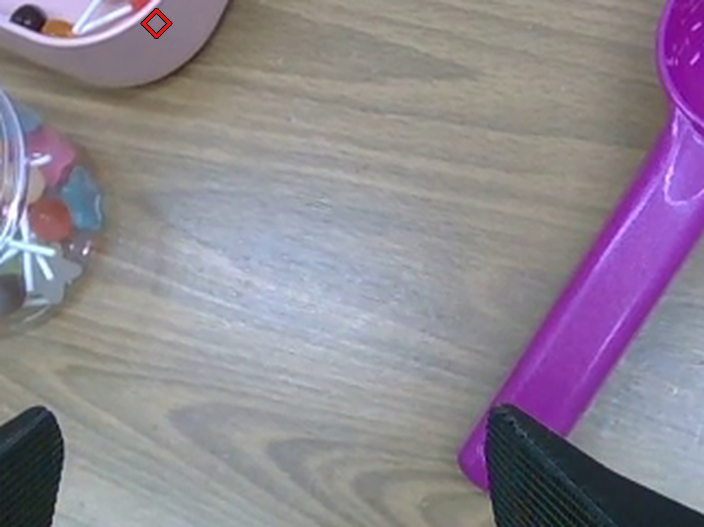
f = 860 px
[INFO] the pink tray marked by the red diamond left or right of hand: Left
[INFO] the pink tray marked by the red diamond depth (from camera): 0.270 m
